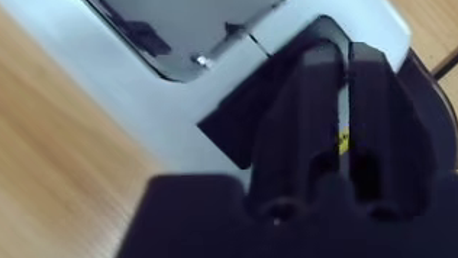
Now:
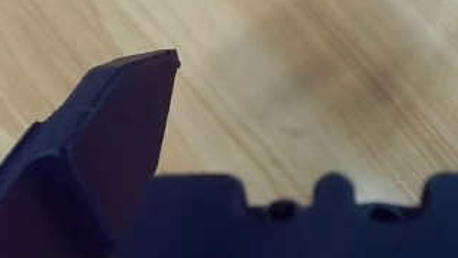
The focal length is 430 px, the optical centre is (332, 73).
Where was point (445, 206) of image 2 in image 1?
on the gripper
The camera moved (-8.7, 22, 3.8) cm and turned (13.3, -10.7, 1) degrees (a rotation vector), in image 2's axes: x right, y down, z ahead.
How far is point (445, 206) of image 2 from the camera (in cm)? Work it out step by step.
In image 1: it moves with the camera, so can't triangulate
Estimated depth ≈ 5.5 cm
